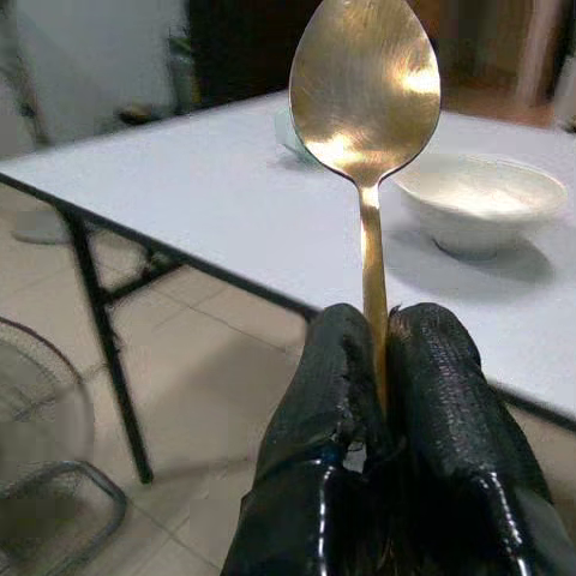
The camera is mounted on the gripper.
<question>From the camera's point of view, is the bowl at pixel x=472, y=201 or the spoon farther away?</question>
<answer>bowl</answer>
<question>how wide would u say the bowl at pixel x=472, y=201 is
In cm, please. Just the number.</question>
<answer>11.8</answer>
<question>Calculate the distance from the spoon at pixel x=365, y=72 to the bowl at pixel x=472, y=201. In cm, please. Just the number.</question>
<answer>34.5</answer>
